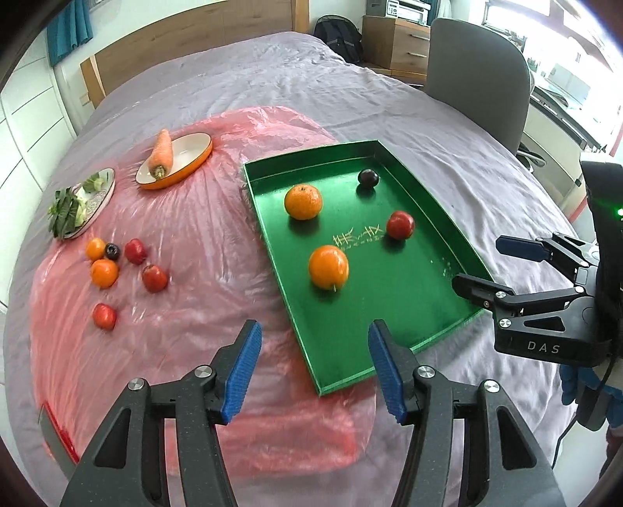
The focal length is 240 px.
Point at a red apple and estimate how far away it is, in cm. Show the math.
Pixel: (400, 225)
Edge pixels: (395, 240), (405, 211)
Apparent size = √((405 - 395)² + (240 - 211)²) = 31 px
True size ≈ 3.5 cm
Distance from the camera = focal length · true size / apparent size = 240 · 3.5 / 31 = 27.1 cm
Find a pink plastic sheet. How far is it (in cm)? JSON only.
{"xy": [187, 249], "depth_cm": 26.3}
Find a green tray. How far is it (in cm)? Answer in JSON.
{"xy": [440, 311], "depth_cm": 22.7}
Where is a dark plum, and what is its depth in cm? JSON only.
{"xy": [368, 177], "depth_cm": 30.7}
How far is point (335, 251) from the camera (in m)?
0.226
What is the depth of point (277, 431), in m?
0.155
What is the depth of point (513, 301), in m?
0.103
